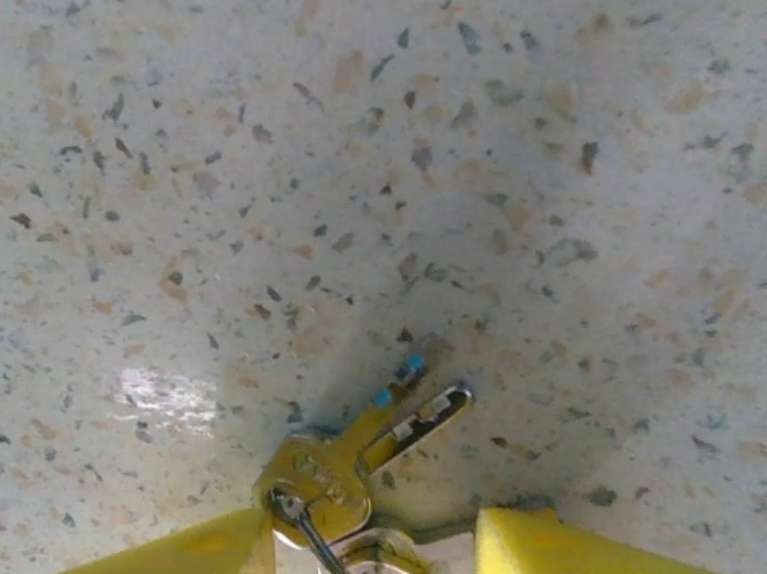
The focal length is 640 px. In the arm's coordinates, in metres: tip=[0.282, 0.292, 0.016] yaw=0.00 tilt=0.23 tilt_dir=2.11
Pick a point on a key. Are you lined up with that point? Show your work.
Key: pixel (330, 478)
Spot straight below the gripper: (376, 528)
Gap right in the image ≈ -0.007 m
Gap up in the image ≈ 0.008 m
Image right, in the arm's axes = (cos(yaw), sin(yaw)) = (cos(0.00), sin(0.00)) = (1.000, 0.000)
Image up, in the arm's axes = (-sin(yaw), cos(yaw)) = (0.000, 1.000)
Move = gap right × image right + gap up × image up = -0.007 × (1.000, 0.000) + 0.008 × (0.000, 1.000) = (-0.007, 0.008) m
Goal = tip + move = (0.282, 0.292) + (-0.007, 0.008) = (0.275, 0.300) m
Length of the move = √((-0.007)² + 0.008²) = 0.011 m
Lined up (within 0.02 m)? 0.011 < 0.02, so yes
